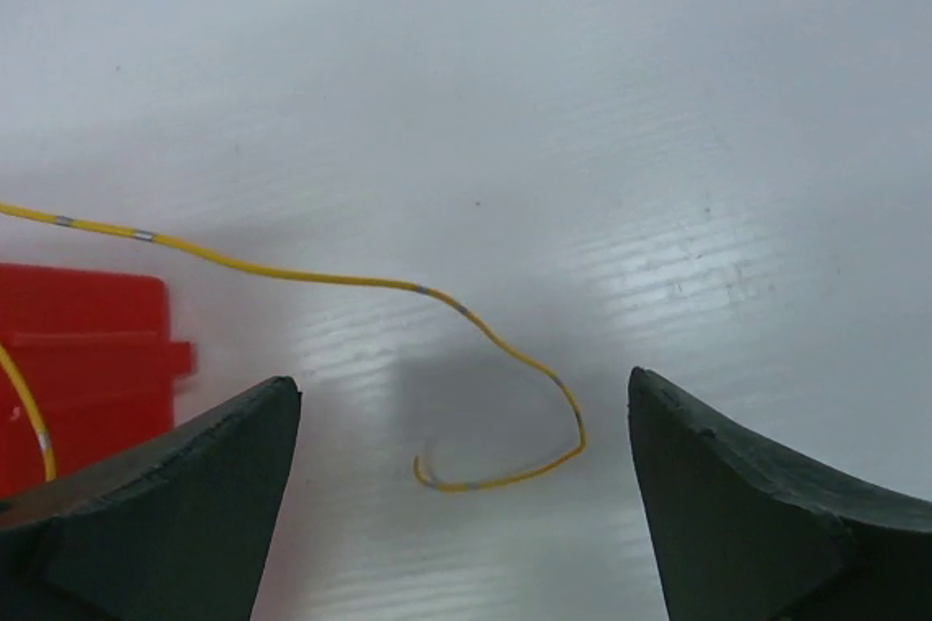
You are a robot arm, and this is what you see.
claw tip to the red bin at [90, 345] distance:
9.8 centimetres
